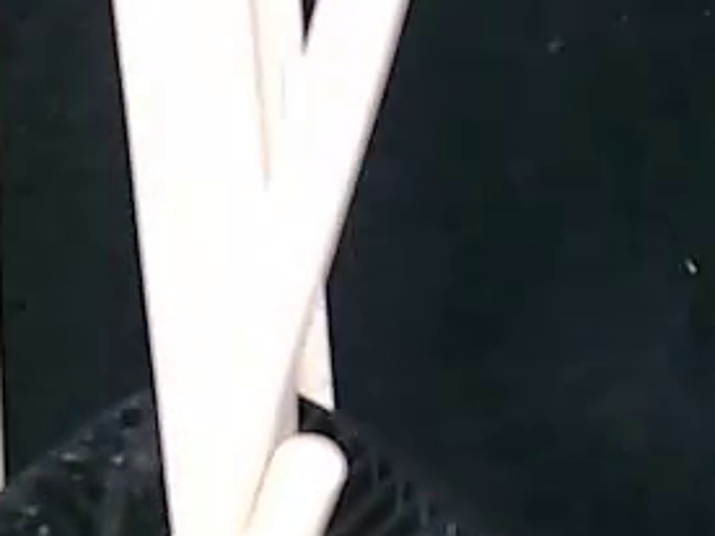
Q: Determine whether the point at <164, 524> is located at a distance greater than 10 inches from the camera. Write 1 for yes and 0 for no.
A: 0
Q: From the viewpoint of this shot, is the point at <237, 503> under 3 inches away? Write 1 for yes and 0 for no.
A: 0
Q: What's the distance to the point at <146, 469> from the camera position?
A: I'd say 4.5 inches.
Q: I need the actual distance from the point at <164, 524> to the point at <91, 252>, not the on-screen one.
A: Straight line: 1.5 inches.
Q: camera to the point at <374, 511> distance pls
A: It's roughly 4.4 inches from the lens.
